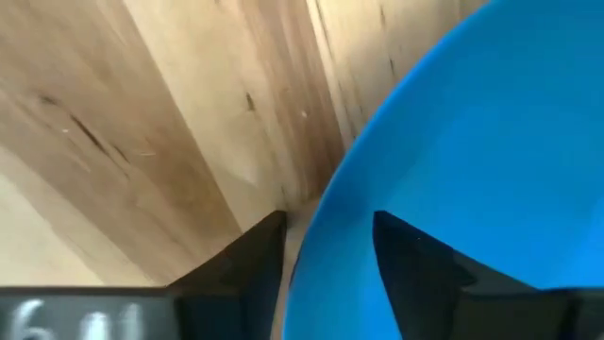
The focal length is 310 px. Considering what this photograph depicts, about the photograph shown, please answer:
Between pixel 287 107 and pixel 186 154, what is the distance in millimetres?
34

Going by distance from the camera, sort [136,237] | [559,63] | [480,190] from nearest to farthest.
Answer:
1. [136,237]
2. [559,63]
3. [480,190]

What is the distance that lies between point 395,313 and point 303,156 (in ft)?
0.18

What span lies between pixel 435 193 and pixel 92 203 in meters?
0.13

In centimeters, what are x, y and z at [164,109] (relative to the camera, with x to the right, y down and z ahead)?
(-3.8, -1.7, 8.3)

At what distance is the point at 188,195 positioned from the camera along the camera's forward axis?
0.313 feet

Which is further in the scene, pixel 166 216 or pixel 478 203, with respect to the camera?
pixel 478 203

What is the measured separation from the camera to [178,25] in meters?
0.08

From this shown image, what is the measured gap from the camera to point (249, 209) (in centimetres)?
10.5

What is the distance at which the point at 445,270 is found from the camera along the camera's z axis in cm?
6.5

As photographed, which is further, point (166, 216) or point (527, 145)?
point (527, 145)

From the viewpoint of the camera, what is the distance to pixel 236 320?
52mm

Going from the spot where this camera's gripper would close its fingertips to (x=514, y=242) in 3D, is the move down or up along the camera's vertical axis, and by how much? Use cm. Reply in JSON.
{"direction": "down", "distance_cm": 1.9}

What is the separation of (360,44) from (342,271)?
3.51 inches

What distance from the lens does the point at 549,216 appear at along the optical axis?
6.32 inches

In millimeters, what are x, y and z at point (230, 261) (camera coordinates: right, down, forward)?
(-16, 20, 67)

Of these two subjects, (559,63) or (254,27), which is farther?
(559,63)

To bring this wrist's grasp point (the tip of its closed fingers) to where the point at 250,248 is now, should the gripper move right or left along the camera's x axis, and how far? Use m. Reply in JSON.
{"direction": "left", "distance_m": 0.023}

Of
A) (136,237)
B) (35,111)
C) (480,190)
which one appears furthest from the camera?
(480,190)

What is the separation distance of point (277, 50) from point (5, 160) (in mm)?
74

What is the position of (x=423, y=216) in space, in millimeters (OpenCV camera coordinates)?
(54, 20, 138)

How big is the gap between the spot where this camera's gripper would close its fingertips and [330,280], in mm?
33

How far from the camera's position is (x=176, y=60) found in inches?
3.14

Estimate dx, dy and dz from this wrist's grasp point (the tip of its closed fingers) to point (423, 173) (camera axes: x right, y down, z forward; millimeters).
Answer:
(40, -19, 18)

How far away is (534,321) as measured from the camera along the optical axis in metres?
0.04

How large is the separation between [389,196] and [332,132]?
40 millimetres

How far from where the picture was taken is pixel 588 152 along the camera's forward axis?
0.454 ft
